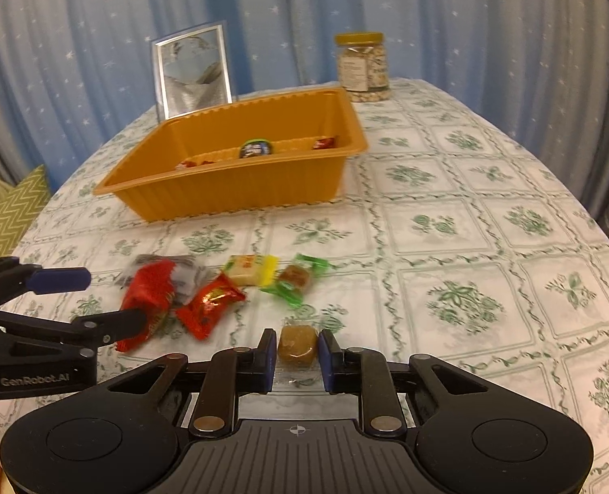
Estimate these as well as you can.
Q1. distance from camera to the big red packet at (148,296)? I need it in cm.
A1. 17.4

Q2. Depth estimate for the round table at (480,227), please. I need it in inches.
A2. 9.1

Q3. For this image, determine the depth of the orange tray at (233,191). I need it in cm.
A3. 27.0

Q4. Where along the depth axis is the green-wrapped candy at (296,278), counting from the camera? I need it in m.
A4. 0.200

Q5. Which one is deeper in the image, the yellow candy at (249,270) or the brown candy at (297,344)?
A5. yellow candy

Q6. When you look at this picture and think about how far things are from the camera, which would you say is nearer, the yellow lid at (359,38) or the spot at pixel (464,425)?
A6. spot at pixel (464,425)

